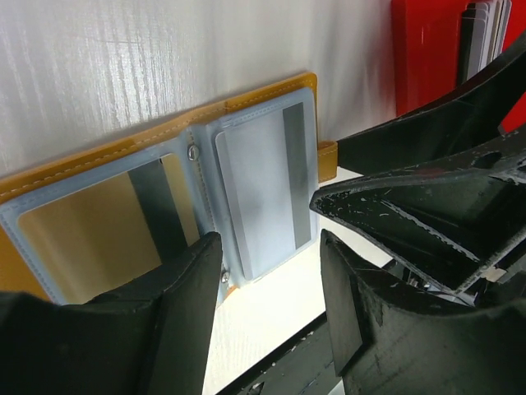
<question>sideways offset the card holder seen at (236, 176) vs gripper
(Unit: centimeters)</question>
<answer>1.5 cm to the left.</answer>
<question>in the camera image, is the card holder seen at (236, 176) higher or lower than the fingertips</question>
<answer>The card holder seen at (236, 176) is higher in the camera image.</answer>
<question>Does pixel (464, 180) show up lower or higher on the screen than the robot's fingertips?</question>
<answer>Pixel (464, 180) is higher in the image.</answer>
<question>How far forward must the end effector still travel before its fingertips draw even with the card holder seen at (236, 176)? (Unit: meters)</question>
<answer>Around 0.017 m forward.</answer>
